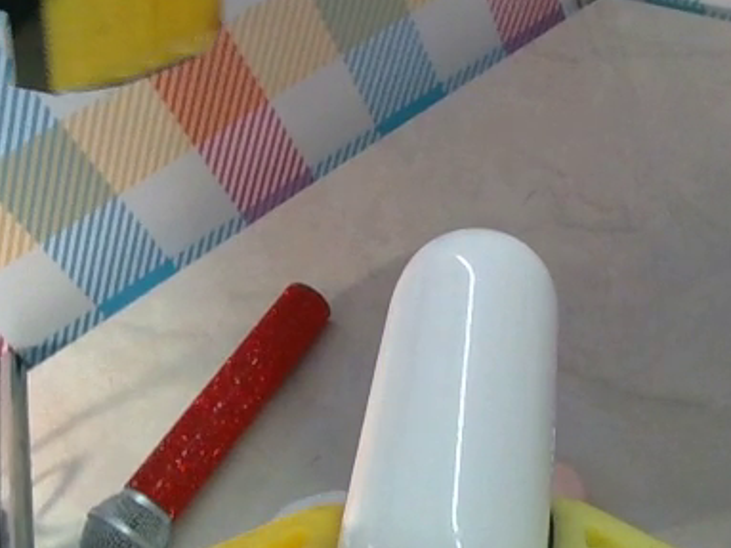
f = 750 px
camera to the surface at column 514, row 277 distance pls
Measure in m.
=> 0.089
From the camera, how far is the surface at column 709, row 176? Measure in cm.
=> 51.3
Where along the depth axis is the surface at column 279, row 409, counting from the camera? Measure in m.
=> 0.533
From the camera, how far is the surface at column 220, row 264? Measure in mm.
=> 720
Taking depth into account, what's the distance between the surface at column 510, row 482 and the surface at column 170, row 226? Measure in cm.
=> 74.6
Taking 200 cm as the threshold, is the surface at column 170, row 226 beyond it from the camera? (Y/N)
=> N.
